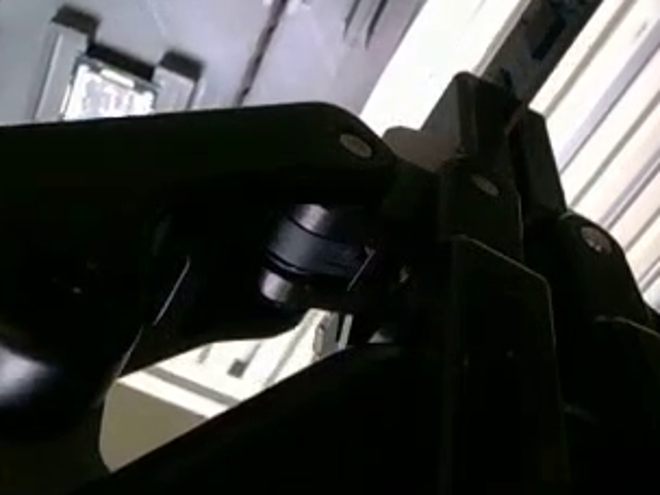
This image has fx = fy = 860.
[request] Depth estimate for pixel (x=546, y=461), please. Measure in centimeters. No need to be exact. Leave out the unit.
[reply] 7
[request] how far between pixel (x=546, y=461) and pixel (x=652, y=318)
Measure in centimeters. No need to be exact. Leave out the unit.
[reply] 5
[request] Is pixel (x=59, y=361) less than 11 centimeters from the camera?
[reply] Yes.
